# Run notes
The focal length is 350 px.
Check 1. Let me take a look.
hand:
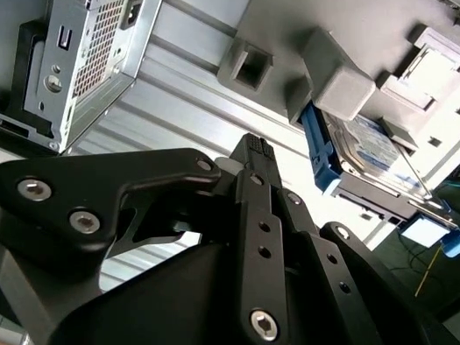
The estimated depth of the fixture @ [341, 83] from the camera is 8.0 inches.
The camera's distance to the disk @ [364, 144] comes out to 11.0 inches.
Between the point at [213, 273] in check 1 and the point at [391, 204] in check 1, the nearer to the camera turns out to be the point at [213, 273] in check 1.
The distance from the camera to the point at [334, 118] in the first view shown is 11.7 inches.
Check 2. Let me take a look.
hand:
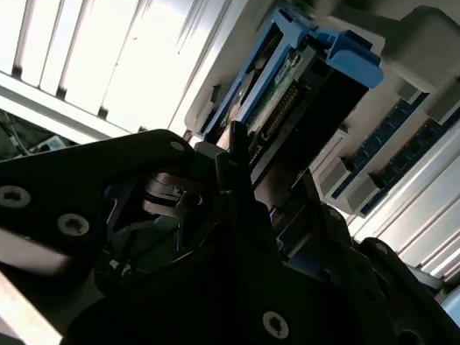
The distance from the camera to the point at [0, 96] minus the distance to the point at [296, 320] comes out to 9.8 inches.
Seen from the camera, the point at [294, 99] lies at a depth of 5.0 inches.
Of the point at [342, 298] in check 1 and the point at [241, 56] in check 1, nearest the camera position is the point at [342, 298] in check 1.
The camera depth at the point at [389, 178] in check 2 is 12.7 inches.
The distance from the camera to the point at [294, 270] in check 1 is 3.8 inches.
